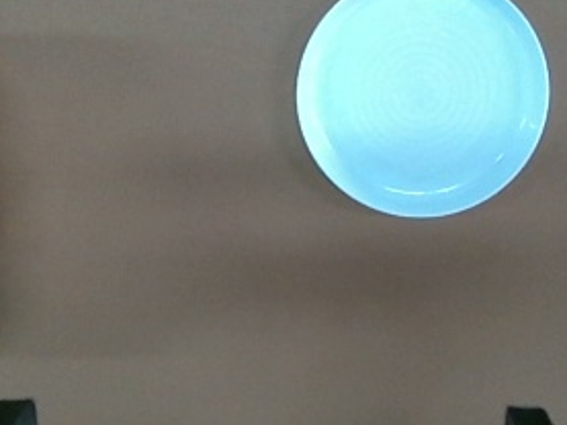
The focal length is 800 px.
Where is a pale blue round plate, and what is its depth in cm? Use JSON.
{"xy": [422, 92], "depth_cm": 59.2}
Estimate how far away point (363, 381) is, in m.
0.641
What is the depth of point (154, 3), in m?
0.588
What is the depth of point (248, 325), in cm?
63.4
